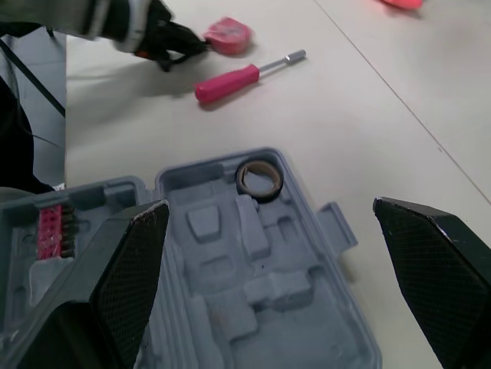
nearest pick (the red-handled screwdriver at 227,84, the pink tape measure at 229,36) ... the red-handled screwdriver
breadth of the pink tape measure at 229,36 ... 2.2 in
